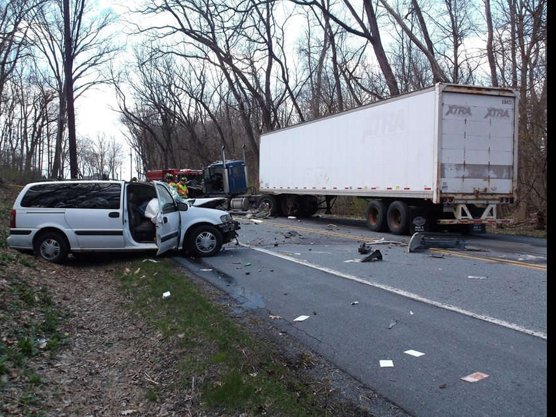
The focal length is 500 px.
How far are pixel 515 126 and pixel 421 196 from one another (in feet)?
10.6

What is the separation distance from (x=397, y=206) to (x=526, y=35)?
6035 mm

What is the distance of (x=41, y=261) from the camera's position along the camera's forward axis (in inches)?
382

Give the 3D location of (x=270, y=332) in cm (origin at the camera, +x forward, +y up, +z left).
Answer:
(555, -137, 9)

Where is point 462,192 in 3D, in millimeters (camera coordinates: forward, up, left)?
(14224, 457, -5168)

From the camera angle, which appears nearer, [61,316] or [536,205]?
[61,316]

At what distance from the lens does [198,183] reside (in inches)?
1429

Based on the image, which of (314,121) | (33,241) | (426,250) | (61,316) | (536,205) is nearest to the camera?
(61,316)

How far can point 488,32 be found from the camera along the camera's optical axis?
72.2 ft

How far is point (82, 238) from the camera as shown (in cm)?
1002

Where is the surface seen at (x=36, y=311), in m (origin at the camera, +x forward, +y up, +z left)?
(5.96, -1.23, 2.89)

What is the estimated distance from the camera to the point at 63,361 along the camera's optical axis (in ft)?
15.7

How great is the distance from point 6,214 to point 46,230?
6810 mm

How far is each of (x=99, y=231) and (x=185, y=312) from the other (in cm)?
459

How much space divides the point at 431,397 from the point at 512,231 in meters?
15.1

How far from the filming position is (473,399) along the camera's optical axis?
3.82 meters

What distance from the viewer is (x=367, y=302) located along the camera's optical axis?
689cm

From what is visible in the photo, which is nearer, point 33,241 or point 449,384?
point 449,384

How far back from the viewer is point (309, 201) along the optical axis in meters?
24.6

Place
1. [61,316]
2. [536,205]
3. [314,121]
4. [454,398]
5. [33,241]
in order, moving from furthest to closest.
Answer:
[314,121] → [536,205] → [33,241] → [61,316] → [454,398]

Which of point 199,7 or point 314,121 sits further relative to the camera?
point 199,7

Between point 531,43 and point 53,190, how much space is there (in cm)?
1421

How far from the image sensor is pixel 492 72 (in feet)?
67.7
